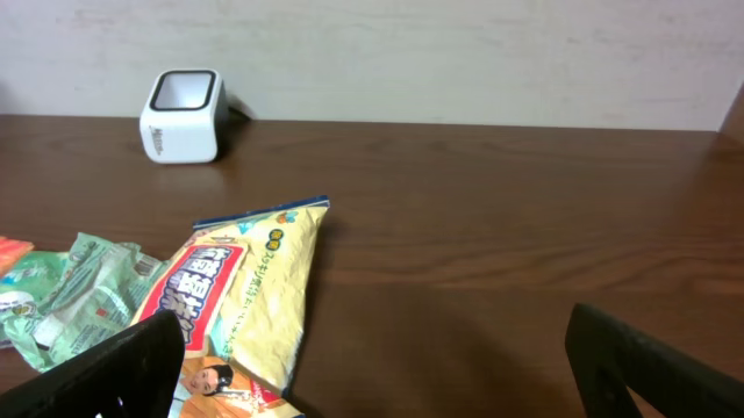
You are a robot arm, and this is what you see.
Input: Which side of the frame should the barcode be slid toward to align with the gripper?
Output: right
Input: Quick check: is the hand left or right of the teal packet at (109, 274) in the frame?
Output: right
